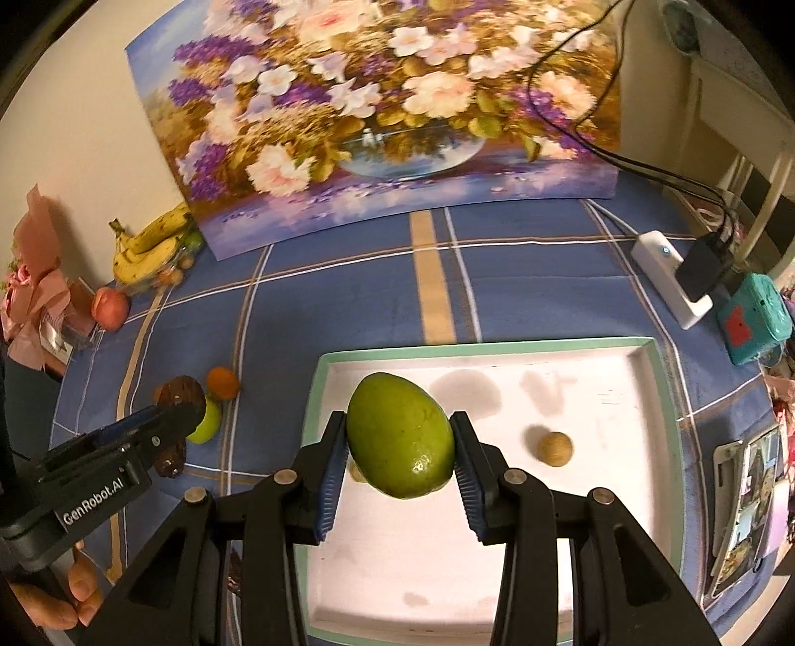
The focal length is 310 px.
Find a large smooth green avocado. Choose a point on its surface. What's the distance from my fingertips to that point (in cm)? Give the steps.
Where the fingertips would meet: pixel (398, 425), depth: about 12.9 cm
Large smooth green avocado: pixel (401, 443), depth: about 9.1 cm
Ahead = object depth - fingertip depth = 9.1 - 12.9 = -3.8 cm
Right of the fingertips: about 0.1 cm
Down from the fingertips: about -0.5 cm
Distance = sqrt(ahead^2 + right^2 + down^2) = sqrt((-3.8)^2 + 0.1^2 + (-0.5)^2) = 3.8 cm
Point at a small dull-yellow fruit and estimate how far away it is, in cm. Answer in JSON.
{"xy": [556, 447], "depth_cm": 18.1}
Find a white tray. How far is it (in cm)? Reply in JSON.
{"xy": [398, 570], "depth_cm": 17.6}
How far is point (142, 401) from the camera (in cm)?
29.1
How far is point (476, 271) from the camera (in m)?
0.285
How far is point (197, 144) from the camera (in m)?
0.257
